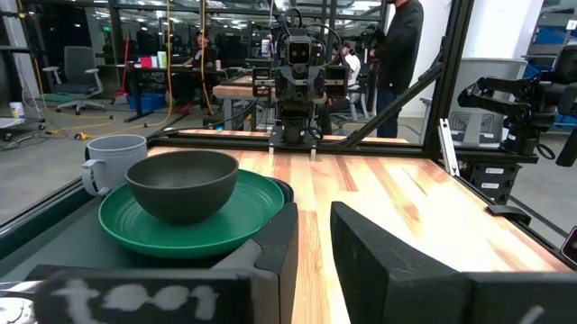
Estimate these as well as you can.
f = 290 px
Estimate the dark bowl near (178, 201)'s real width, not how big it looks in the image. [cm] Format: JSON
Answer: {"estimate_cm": 12.5}
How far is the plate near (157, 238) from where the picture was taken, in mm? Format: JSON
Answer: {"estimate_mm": 378}
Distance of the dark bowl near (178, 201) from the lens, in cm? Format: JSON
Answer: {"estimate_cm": 35.0}
